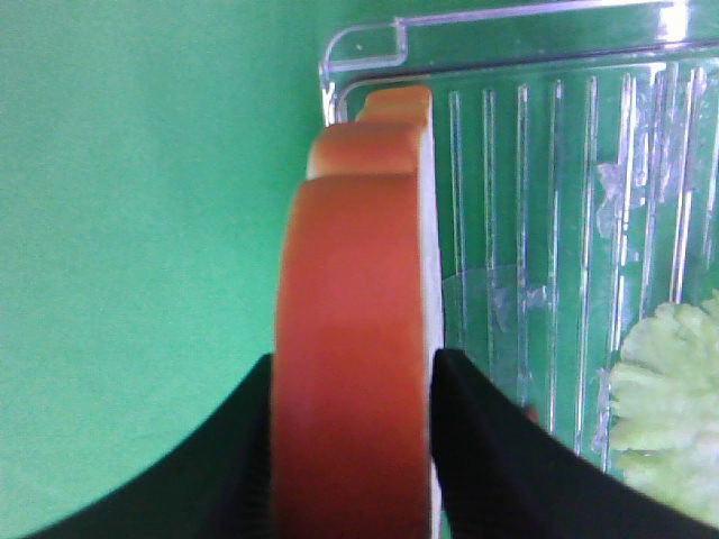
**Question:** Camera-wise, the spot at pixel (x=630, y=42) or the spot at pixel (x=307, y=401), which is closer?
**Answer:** The spot at pixel (x=307, y=401)

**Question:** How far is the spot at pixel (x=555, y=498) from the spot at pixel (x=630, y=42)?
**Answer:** 6.3in

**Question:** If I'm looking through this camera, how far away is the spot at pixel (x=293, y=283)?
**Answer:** 3.2in

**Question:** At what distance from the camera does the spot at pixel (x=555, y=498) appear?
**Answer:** 2.6in

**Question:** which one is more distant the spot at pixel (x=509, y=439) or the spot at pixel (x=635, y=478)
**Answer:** The spot at pixel (x=635, y=478)

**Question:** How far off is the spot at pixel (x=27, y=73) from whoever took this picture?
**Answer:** 7.2in

